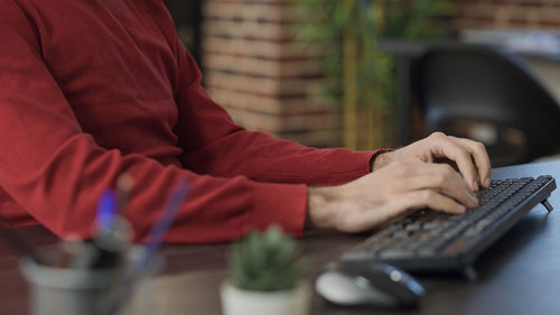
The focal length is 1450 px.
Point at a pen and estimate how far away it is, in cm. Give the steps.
Position in the image: (110, 232)
Edge pixels: (110, 190), (110, 267)
Apparent span = 267 - 190 = 77 px
Real span ≈ 6.6 cm
Depth = focal length * real span / apparent span = 1450 * 6.6 / 77 = 124.3 cm
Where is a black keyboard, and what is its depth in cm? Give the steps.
Position in the image: (454, 230)
Edge pixels: (344, 259), (554, 187)
Apparent span = sqrt((554 - 344)^2 + (259 - 187)^2) = 222 px
Real span ≈ 24.3 cm
Depth = focal length * real span / apparent span = 1450 * 24.3 / 222 = 158.7 cm
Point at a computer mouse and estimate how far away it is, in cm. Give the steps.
Position in the image: (369, 285)
Edge pixels: (317, 280), (425, 290)
Apparent span = sqrt((425 - 317)^2 + (290 - 280)^2) = 108 px
Real span ≈ 10.5 cm
Depth = focal length * real span / apparent span = 1450 * 10.5 / 108 = 141.0 cm
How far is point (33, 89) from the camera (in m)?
1.693
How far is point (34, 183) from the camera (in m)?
1.644
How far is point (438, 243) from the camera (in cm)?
152.4
